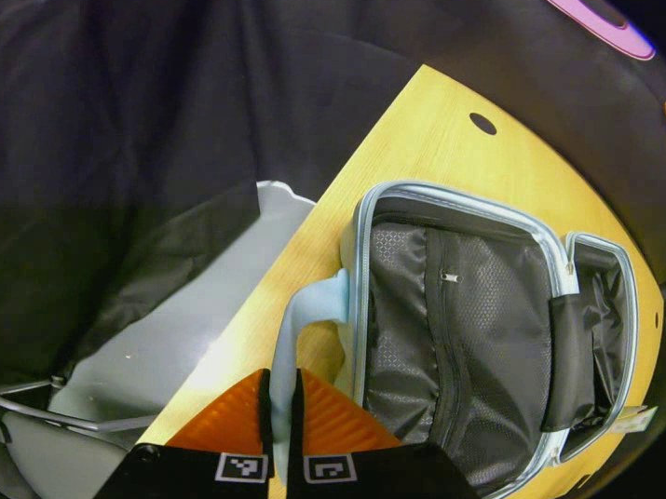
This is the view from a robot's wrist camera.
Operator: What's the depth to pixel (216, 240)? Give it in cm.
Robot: 77.9
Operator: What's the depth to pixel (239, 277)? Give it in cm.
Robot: 80.5
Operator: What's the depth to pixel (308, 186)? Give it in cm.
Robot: 95.0
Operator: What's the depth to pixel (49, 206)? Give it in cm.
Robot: 28.3
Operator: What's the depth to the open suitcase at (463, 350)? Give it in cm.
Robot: 20.1
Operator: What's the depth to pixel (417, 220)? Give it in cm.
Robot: 23.8
